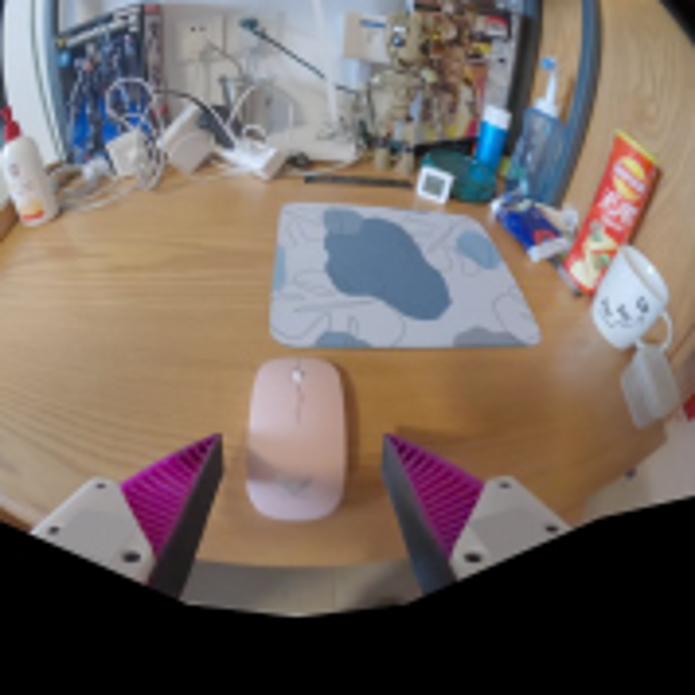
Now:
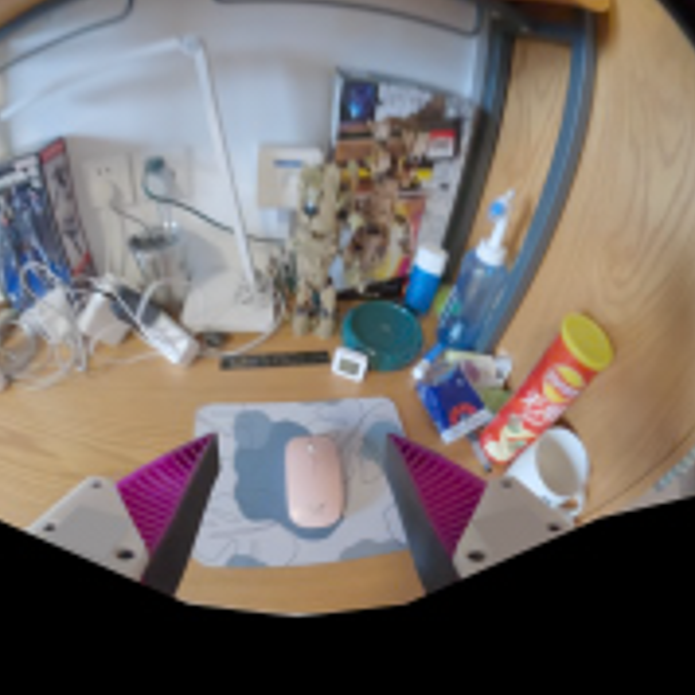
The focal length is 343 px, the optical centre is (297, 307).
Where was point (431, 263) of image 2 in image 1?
[498, 118]
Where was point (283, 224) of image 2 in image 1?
[363, 77]
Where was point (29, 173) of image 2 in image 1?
[128, 20]
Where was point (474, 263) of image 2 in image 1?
[535, 113]
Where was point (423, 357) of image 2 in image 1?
[498, 197]
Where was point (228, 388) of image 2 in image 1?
[314, 194]
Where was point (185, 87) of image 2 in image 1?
out of view
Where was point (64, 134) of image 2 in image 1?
[159, 1]
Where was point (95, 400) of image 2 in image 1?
[165, 206]
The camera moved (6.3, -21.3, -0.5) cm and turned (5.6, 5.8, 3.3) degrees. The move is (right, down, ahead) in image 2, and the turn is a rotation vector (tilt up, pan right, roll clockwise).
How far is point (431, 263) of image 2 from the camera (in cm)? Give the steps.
Same point in image 1: (498, 118)
Lens distortion: too large to triangulate
Depth by eye ≈ 47.9 cm
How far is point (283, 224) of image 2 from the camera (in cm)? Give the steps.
Same point in image 1: (363, 77)
Lens distortion: too large to triangulate
Depth by eye ≈ 54.5 cm
